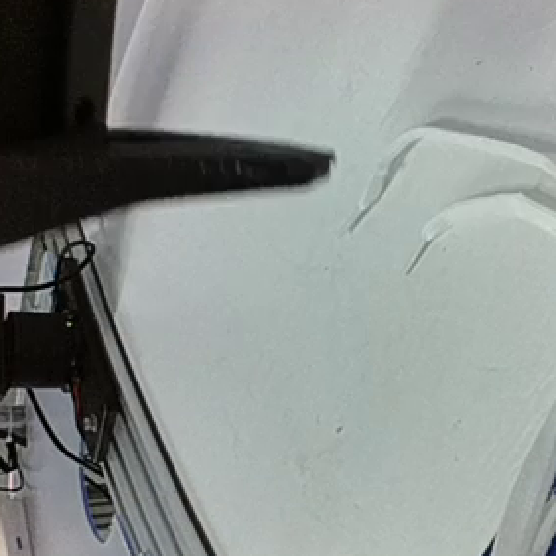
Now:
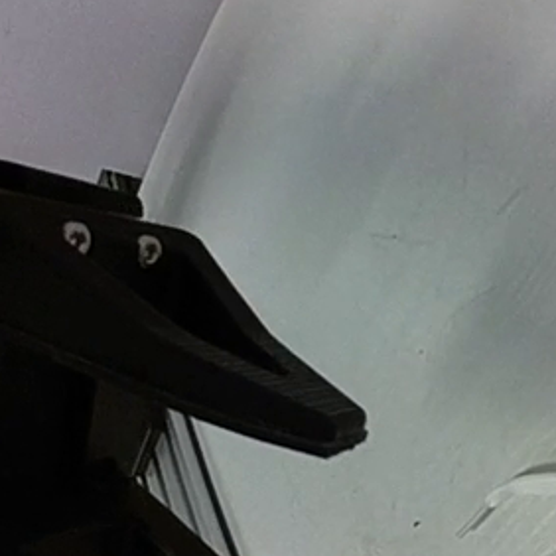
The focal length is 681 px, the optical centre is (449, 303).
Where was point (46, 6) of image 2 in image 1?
out of view
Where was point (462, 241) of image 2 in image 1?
[353, 162]
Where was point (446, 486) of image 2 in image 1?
[360, 385]
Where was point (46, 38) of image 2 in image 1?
out of view
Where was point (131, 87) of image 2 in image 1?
hidden
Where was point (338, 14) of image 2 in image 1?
out of view
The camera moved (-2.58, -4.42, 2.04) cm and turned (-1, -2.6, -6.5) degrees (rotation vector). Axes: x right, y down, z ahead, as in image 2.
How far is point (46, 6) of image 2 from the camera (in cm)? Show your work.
Same point in image 1: out of view, so can't triangulate
Depth ~ 45.1 cm
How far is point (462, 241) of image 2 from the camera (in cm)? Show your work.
Same point in image 1: (353, 162)
Lens distortion: small
Corrected for the turn = (353, 162) rotated by (1, 2.6, 6.5) degrees = (401, 142)
Shift in y = 142 - 241 = -99 px
Pixels from centre = 142 - 303 = -161 px
Depth = (focal length * move down - pixels from centre * move ahead) / shift = (681 * (-4.42) - (-161) * 2.04) / (-99) = (-3010.02 - (-328.44)) / (-99) = -2681.58 / (-99) = 27.1 cm
